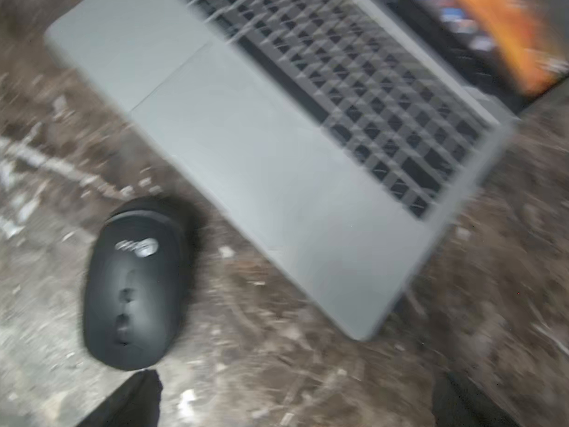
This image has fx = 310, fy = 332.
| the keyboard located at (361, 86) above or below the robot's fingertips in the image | above |
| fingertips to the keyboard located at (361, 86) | 8.7 inches |
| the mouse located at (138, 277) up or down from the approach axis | down |
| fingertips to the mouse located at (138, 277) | 5.2 inches |
